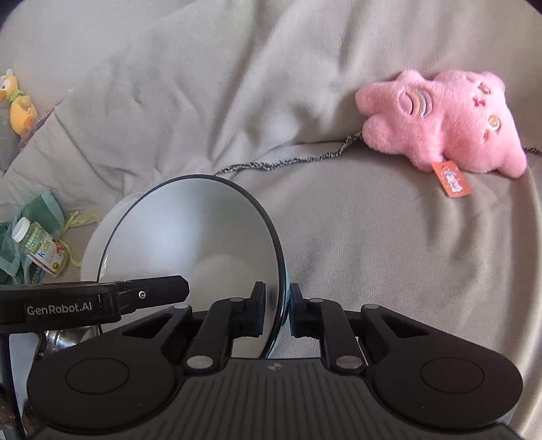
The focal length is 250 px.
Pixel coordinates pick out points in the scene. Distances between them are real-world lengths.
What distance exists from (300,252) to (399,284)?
0.107 metres

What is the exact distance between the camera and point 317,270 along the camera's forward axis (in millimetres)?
244

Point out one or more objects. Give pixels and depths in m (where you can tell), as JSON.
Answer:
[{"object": "yellow duck toy", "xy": [16, 101]}, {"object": "blanket", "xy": [373, 253], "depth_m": 0.235}, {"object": "pink plush toy", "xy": [443, 118], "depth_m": 0.227}]

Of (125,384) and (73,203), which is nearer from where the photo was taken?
(125,384)

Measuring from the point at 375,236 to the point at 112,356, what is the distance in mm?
244

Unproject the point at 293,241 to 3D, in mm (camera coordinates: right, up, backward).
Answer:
(19, -14, -274)

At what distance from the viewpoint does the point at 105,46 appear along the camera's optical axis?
268 millimetres

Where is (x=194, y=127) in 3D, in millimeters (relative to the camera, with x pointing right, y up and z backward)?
(-128, 162, -364)

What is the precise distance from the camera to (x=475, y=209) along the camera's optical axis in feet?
0.706

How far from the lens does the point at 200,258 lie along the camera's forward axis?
0.174 meters

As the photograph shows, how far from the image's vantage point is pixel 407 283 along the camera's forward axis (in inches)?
8.11

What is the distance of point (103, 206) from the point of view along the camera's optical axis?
533 mm

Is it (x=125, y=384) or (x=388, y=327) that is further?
(x=388, y=327)

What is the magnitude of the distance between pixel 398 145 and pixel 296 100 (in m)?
0.148

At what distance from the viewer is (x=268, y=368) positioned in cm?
5.5

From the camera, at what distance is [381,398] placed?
4.2cm

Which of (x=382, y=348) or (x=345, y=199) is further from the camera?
(x=345, y=199)

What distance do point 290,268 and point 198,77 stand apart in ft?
0.953
